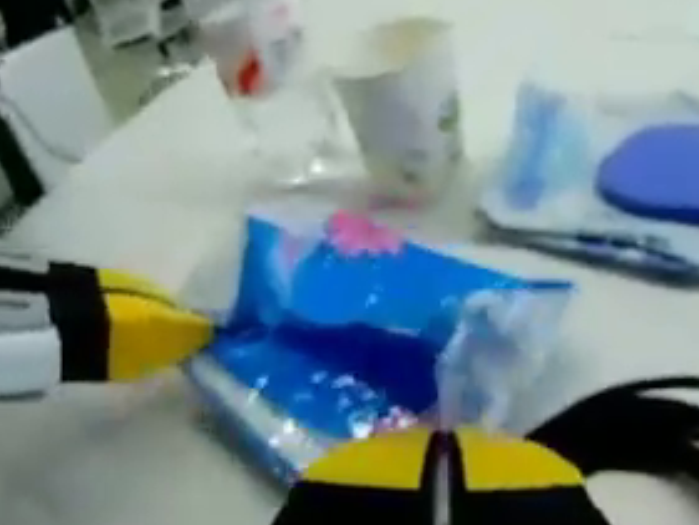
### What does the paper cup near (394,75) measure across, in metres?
About 0.053 metres.

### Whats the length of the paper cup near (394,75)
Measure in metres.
About 0.098 metres.

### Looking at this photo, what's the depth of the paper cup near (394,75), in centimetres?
About 22.4 centimetres.

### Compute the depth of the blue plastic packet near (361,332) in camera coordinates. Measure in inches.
About 6.7 inches.

